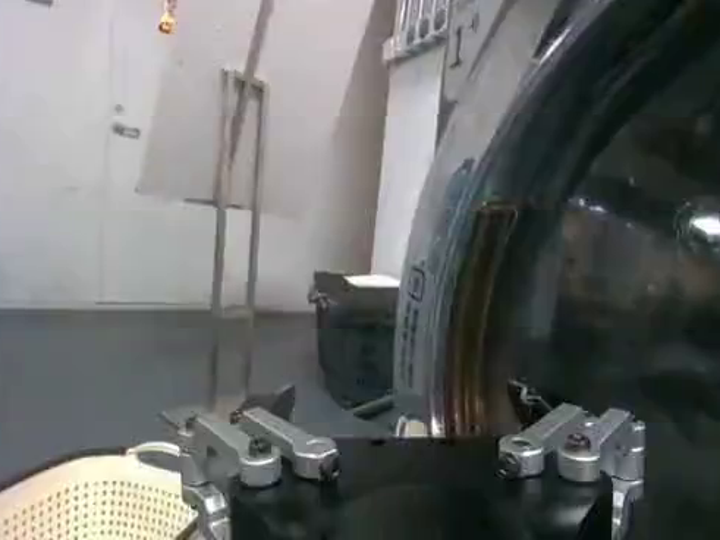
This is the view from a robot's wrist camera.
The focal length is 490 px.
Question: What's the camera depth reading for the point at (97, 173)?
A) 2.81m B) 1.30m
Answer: A) 2.81m

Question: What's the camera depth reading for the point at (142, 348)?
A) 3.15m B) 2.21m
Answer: B) 2.21m

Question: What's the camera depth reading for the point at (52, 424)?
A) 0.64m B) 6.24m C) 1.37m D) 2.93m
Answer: C) 1.37m

